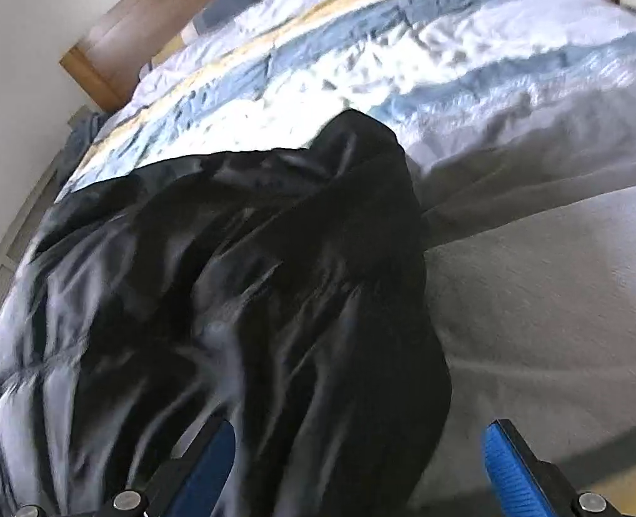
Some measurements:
Query: How far off is the bed at (633, 282) from whoever took this picture, in m?
Result: It's 0.194 meters away.
Query: Identify the one closer to the camera: the spot at (483, 6) or the dark jacket at (227, 320).
Result: The dark jacket at (227, 320).
Query: Please tell me the depth of the spot at (221, 273) as seen from the camera. Give it in m.
Result: It's about 0.188 meters away.
